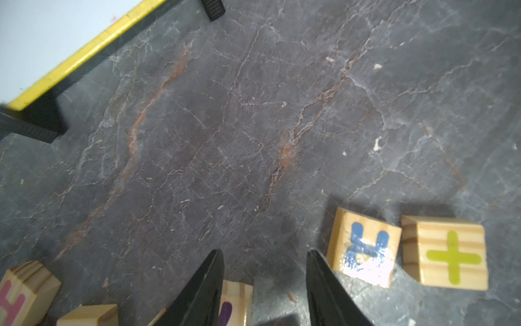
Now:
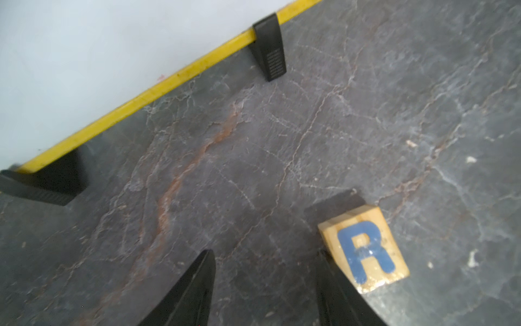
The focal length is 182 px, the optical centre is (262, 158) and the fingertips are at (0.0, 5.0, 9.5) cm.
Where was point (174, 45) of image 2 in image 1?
out of view
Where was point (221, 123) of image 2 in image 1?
[175, 62]
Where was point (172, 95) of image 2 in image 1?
[132, 44]
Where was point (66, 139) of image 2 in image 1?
[42, 78]
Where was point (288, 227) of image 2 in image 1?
[232, 139]
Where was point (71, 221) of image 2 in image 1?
[58, 158]
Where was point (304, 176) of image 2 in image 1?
[244, 97]
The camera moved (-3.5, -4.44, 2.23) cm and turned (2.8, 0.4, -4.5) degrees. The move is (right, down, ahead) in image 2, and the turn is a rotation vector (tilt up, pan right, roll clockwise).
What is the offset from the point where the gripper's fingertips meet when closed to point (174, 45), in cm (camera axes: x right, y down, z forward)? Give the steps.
Same point in image 1: out of view, so can't triangulate
Depth by eye ≈ 8.6 cm
Right of the camera ≈ -4.1 cm
Down from the camera ≈ -5.0 cm
From the fingertips = (right, down, depth) - fingertips = (-4.1, -5.0, 8.6) - (0.0, 5.0, 9.5) = (-4.1, -10.0, -0.9) cm
Would the fingertips close on that exact spot? no
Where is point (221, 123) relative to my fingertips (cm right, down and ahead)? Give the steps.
Same point in image 1: (175, 62)
Lens distortion: small, but non-square pixels can throw off triangulation
Depth by eye ≈ 11.7 cm
Right of the camera ≈ -2.6 cm
Down from the camera ≈ -2.1 cm
From the fingertips = (right, down, depth) - fingertips = (-2.6, -2.1, 11.7) - (0.0, 5.0, 9.5) = (-2.6, -7.1, 2.2) cm
Would the fingertips close on that exact spot? no
